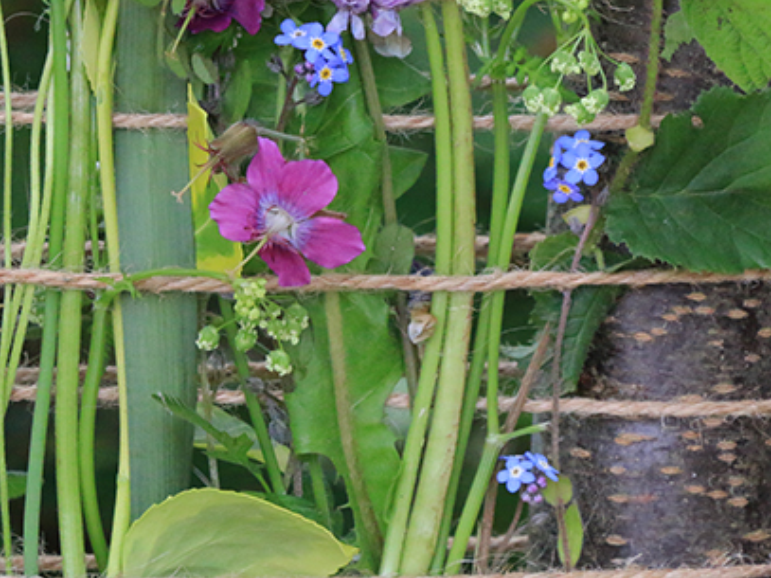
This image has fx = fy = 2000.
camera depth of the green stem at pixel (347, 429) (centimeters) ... 39
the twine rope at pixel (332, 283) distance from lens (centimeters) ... 39
